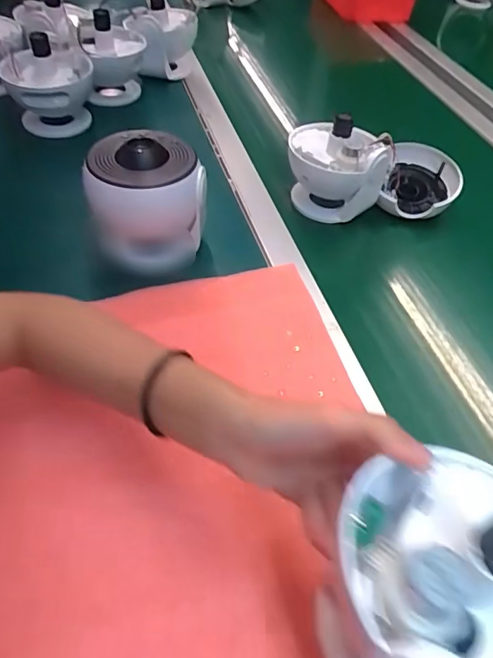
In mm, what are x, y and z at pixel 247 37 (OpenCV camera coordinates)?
(2, -699, 1187)

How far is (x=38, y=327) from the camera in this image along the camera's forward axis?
1.079 ft

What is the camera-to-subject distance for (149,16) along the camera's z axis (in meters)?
0.77

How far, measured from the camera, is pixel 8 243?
1.949ft

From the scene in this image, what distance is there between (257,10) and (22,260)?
2.816 feet

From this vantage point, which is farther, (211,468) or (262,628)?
(211,468)

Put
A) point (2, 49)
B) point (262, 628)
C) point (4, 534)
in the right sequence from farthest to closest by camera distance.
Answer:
point (2, 49)
point (4, 534)
point (262, 628)

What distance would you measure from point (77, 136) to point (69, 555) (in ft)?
1.88

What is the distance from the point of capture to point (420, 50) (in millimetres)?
1009

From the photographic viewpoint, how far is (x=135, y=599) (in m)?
0.32

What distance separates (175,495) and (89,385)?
0.346ft

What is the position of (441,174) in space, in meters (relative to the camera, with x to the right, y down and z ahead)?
(0.261, -0.207, 0.654)

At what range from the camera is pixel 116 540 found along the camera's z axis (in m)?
0.34

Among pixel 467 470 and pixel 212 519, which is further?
pixel 212 519

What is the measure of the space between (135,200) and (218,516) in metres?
0.29

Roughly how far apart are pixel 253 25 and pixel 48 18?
22.47 inches

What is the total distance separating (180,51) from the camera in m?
0.84

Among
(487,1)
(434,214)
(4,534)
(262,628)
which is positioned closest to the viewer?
(262,628)

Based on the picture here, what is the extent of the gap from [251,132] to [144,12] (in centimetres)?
52.3

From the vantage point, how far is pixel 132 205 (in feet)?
1.58

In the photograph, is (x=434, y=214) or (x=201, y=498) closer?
(x=201, y=498)

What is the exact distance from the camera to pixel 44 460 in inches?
14.78

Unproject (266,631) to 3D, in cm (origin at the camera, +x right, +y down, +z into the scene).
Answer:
(1.2, 18.8, 30.5)
